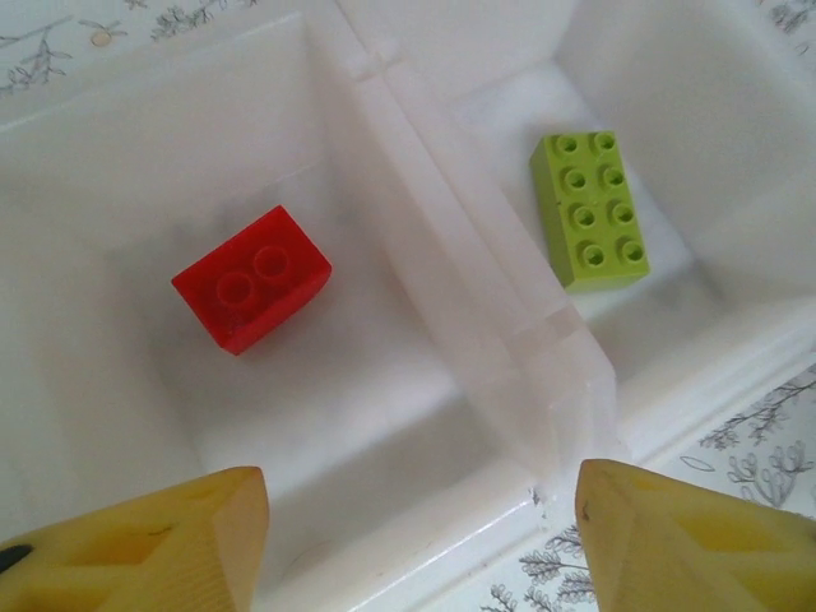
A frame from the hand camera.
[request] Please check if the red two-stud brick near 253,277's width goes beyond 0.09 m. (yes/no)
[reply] No.
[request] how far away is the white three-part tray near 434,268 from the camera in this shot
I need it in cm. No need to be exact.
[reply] Roughly 15 cm.
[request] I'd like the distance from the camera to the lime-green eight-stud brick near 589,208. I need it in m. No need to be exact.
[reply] I'd estimate 0.19 m.
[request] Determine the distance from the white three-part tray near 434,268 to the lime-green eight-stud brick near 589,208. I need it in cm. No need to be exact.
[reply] Around 8 cm.
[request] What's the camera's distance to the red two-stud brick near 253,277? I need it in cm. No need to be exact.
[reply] The red two-stud brick near 253,277 sits about 18 cm away.
